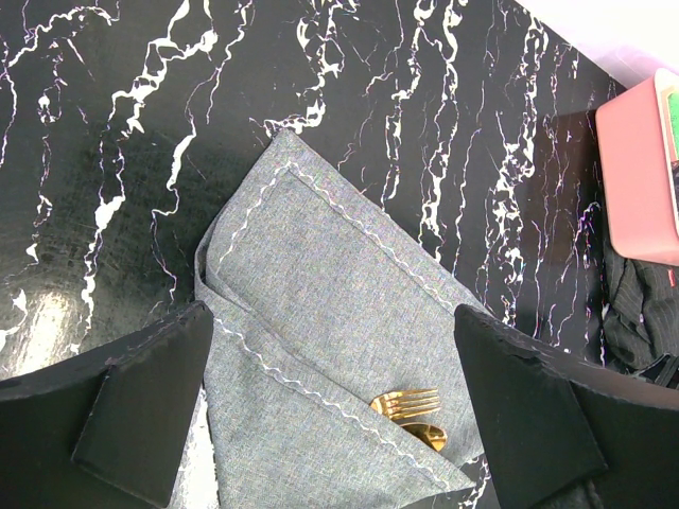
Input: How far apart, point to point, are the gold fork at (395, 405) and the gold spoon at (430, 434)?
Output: About 44 mm.
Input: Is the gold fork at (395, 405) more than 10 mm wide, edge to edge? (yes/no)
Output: Yes.
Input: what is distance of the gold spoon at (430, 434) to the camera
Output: About 396 mm.
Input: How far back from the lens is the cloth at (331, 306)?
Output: About 375 mm.
